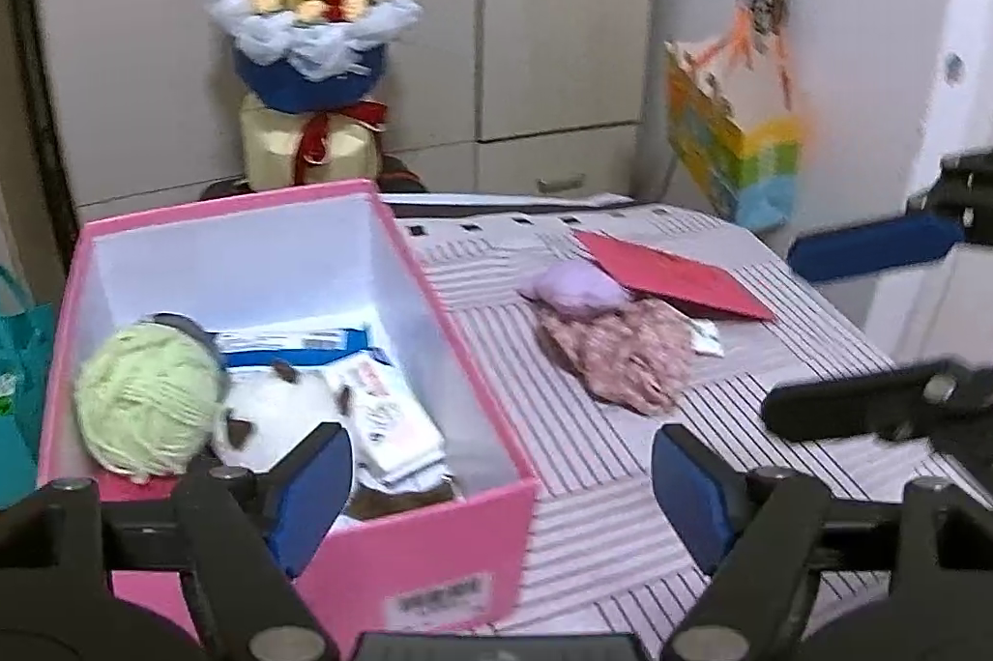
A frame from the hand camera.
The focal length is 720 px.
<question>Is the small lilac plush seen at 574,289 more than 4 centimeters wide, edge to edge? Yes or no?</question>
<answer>Yes.</answer>
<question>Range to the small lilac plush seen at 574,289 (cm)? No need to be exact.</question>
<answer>49 centimeters.</answer>
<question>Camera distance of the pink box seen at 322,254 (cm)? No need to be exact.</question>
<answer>50 centimeters.</answer>
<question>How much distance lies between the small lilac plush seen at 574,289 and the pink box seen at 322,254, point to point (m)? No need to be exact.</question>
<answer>0.18 meters.</answer>
